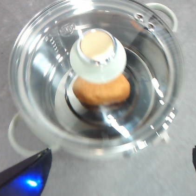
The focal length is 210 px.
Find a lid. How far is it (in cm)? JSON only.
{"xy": [156, 69], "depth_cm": 36.0}
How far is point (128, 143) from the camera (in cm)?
28.0
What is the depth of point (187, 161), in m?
0.414
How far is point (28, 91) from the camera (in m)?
0.295
